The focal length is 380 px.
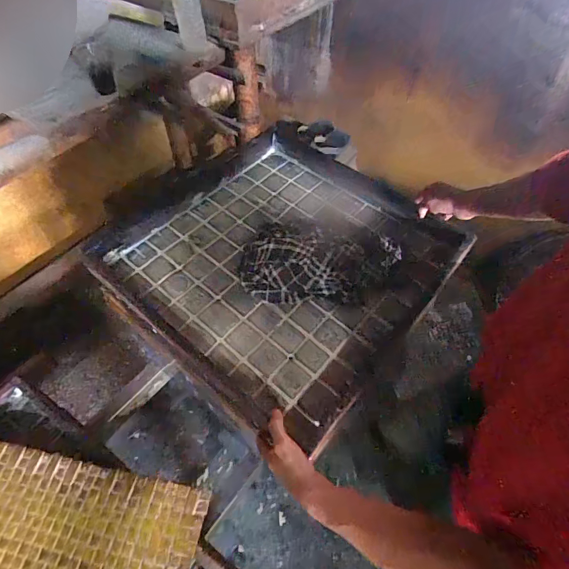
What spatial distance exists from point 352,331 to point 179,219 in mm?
465

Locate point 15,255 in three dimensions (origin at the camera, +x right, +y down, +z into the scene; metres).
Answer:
(-1.014, -0.111, 1.441)

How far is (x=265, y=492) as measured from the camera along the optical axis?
124.5 centimetres

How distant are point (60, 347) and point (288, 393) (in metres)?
1.21

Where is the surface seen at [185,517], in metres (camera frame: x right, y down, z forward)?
(-0.155, 0.365, 0.599)

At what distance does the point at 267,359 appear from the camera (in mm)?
693

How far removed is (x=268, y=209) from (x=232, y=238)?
0.12 meters

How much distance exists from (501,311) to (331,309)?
297 millimetres

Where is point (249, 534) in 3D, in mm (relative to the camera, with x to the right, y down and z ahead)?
(-109, 770, 1181)

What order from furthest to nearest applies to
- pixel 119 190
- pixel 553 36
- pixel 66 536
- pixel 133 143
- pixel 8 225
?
pixel 119 190, pixel 133 143, pixel 8 225, pixel 553 36, pixel 66 536

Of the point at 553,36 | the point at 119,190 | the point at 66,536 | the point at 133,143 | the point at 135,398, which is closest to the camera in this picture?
the point at 66,536

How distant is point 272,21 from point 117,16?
1.458 feet

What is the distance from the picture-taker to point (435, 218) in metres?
0.84

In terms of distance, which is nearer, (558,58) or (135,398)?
(135,398)

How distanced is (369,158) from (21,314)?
1.43 metres

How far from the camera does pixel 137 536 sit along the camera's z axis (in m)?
0.58

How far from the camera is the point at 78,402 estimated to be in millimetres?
1413

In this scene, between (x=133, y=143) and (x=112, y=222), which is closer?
(x=133, y=143)

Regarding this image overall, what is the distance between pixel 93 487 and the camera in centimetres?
63.1

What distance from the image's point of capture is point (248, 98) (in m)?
1.37

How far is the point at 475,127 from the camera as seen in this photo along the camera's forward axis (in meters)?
1.47

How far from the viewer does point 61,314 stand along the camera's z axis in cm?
151.3
